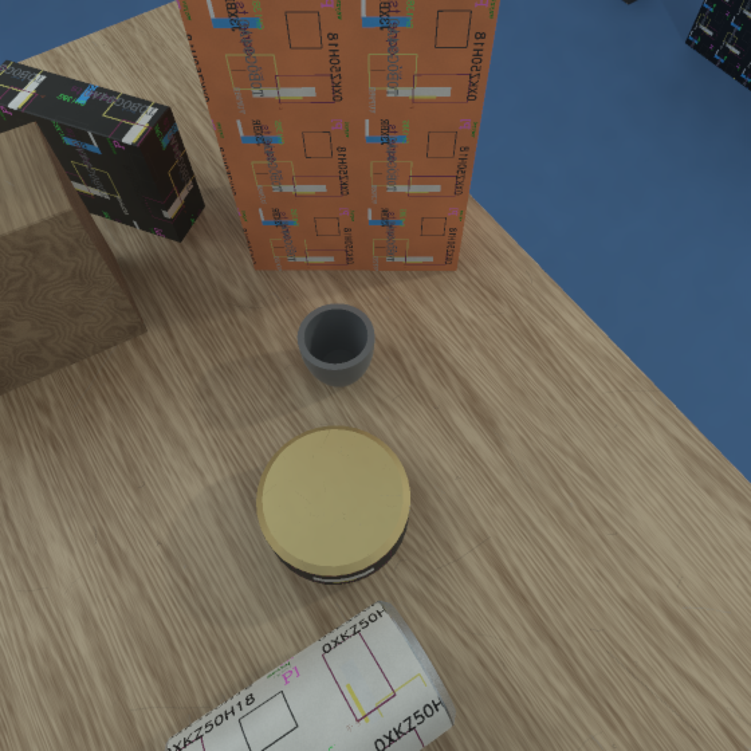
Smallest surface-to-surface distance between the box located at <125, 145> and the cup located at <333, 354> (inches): 5.3 inches
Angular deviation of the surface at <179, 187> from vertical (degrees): 0°
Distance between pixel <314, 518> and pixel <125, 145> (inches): 10.1 inches
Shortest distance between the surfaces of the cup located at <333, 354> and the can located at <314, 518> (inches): 1.3 inches
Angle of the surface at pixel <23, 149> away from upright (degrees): 90°
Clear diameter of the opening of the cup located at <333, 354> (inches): 1.5 inches
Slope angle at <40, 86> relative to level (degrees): 0°
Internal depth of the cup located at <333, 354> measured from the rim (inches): 1.5 inches
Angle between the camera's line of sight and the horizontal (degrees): 63°
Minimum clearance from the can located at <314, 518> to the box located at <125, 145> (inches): 7.6 inches
